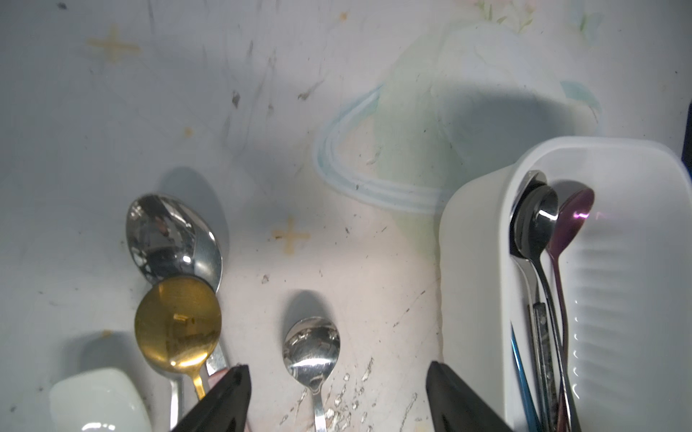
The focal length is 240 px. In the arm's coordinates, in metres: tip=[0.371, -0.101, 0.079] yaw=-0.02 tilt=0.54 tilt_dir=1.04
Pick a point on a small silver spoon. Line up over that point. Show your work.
Small silver spoon: at (312, 345)
Spot straight below the gripper: (316, 316)
Gap right in the picture: about -0.003 m
Gap up in the picture: about -0.014 m
Picture right, in the arm's axes = (cos(yaw), sin(yaw)) = (cos(-0.02), sin(-0.02)) = (1.000, -0.020)
Picture up, in the arm's axes = (-sin(yaw), cos(yaw)) = (0.020, 1.000)
Move = gap right * picture right + gap up * picture up = -0.003 * (1.000, -0.020) + (-0.014) * (0.020, 1.000) = (-0.003, -0.014) m
New position = tip + move = (0.371, -0.101) + (-0.003, -0.014) = (0.368, -0.115) m
Length of the move = sqrt((-0.003)^2 + (-0.014)^2) = 0.014 m
Lined up to begin with (within 0.02 m)? 0.014 < 0.02, so yes
